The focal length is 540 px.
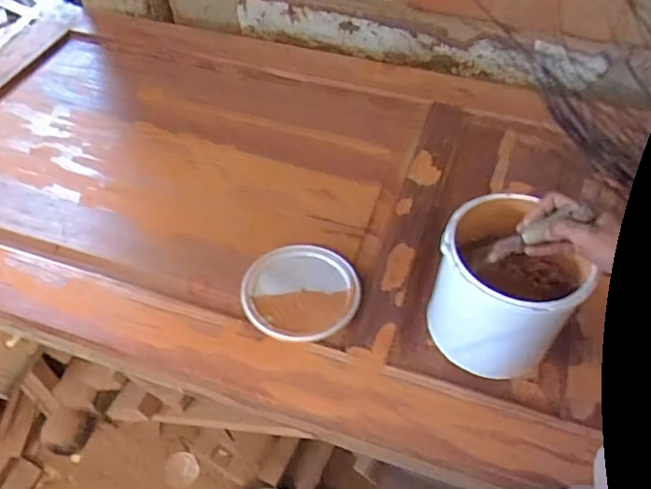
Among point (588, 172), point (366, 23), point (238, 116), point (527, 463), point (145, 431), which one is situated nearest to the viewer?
point (527, 463)

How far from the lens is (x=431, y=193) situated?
993mm

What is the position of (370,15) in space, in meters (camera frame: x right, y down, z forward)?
(0.112, -0.566, 1.343)

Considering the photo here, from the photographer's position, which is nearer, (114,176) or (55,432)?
(114,176)

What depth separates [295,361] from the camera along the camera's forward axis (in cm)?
76.9

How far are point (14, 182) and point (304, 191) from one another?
54.8 cm

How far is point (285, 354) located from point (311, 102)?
59.7cm

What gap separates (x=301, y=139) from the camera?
1.101 metres

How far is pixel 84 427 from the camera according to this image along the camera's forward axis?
125.9 cm

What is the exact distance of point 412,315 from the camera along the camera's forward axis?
82.3cm

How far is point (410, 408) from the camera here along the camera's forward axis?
28.77 inches

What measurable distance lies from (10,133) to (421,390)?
3.108 feet

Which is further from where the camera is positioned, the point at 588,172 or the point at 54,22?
the point at 54,22

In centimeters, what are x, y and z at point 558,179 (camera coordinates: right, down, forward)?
(44.2, -12.3, 103.2)

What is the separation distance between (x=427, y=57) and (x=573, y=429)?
985 millimetres

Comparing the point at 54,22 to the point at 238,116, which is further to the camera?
the point at 54,22

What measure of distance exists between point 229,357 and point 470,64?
3.207 ft

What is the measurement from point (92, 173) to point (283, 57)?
0.507m

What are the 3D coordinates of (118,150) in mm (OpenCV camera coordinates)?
(-408, -185, 1073)

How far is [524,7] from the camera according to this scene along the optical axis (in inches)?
48.93

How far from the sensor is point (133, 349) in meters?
0.790

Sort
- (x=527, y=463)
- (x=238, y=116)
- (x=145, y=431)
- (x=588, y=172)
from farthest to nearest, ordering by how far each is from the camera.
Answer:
(x=145, y=431)
(x=238, y=116)
(x=588, y=172)
(x=527, y=463)

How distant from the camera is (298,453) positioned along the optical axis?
1.333 meters
